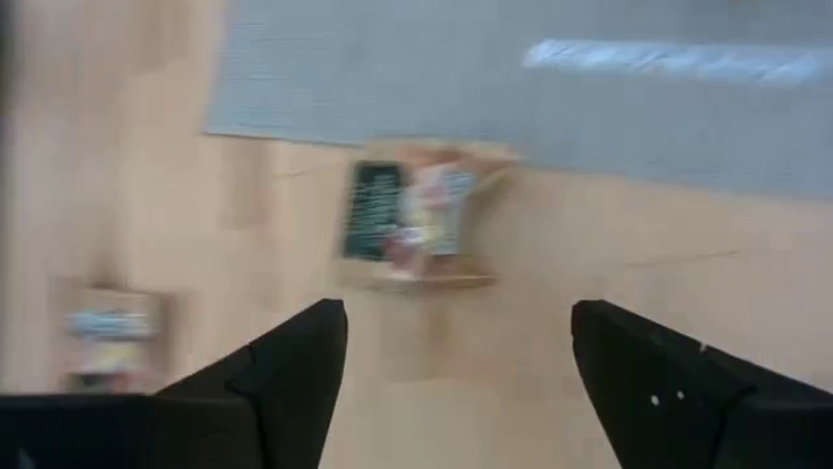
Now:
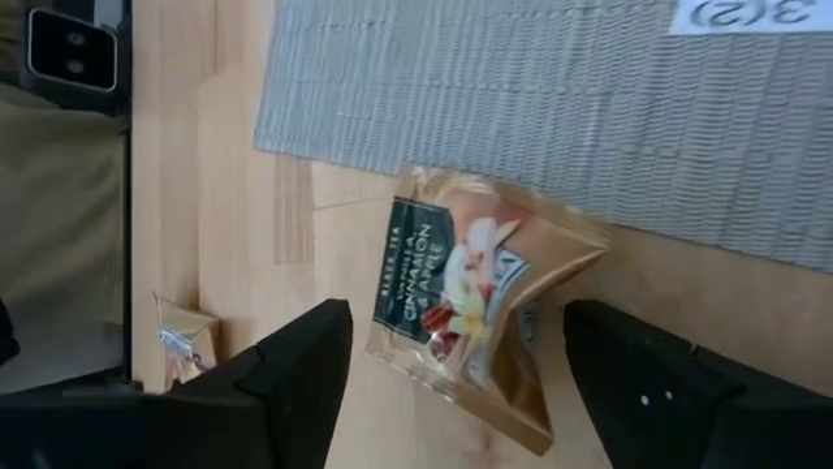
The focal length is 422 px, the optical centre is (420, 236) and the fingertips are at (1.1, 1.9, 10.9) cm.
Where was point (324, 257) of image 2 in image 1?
[286, 216]
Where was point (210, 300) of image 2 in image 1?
[136, 278]
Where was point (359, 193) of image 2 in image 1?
[322, 162]
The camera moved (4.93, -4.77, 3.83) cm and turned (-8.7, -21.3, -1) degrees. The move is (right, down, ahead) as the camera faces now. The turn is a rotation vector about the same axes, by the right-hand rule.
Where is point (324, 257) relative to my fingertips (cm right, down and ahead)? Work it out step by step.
In image 1: (286, 216)
Lens distortion: small
With the camera's turn undone = (286, 216) rotated by (8.7, 21.3, 1) degrees = (447, 152)
Shift in x = 447 - 324 = 123 px
Pixels from centre = 447 - 420 = 27 px
Depth = (focal length * move right - pixels from centre * move ahead) / shift = (422 * 4.93 - 27 * 3.83) / 123 = (2080.46 - 103.41) / 123 = 1977.05 / 123 = 16.1 cm
Right of the camera = (x - centre x) * depth / focal length = (324 - 420) * 16.1 / 422 = -3.7 cm
Down from the camera = (y - centre y) * depth / focal length = (257 - 236) * 16.1 / 422 = 0.8 cm
Offset = (right, down, depth) - fingertips = (-3.7, 0.8, 16.1) - (1.1, 1.9, 10.9) = (-4.8, -1.1, 5.2) cm
Between the fingers? no
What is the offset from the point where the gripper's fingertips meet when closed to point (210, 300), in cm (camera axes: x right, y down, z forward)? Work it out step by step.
In image 1: (136, 278)
Lens distortion: small
With the camera's turn undone = (136, 278) rotated by (8.7, 21.3, 1) degrees = (326, 209)
Shift in x = 326 - 210 = 116 px
Pixels from centre = 326 - 420 = -94 px
Depth = (focal length * move right - pixels from centre * move ahead) / shift = (422 * 4.93 - (-94) * 3.83) / 116 = (2080.46 - (-360.02)) / 116 = 2440.48 / 116 = 21.0 cm
Right of the camera ~ -10.6 cm
Down from the camera ~ 3.2 cm
Offset = (right, down, depth) - fingertips = (-10.6, 3.2, 21.0) - (1.1, 1.9, 10.9) = (-11.7, 1.3, 10.1) cm
Between the fingers? no
